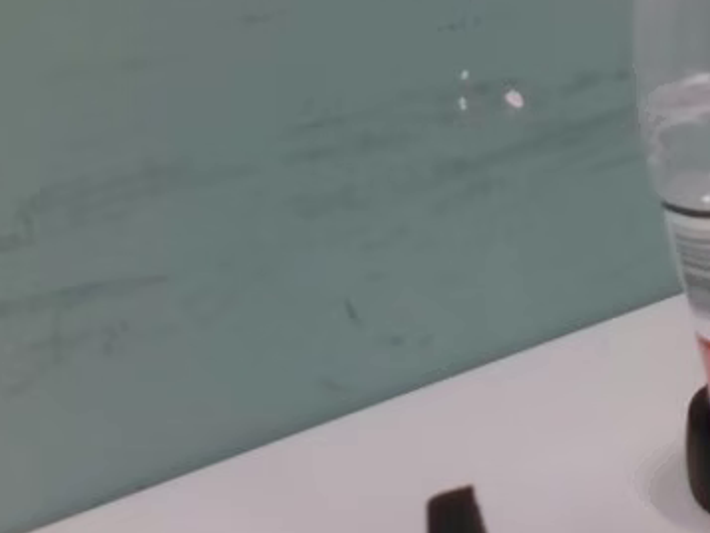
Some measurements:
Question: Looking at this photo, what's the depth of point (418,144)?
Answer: approx. 56.7 cm

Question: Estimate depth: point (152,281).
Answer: approx. 54.9 cm

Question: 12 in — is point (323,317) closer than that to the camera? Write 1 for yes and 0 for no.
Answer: 0

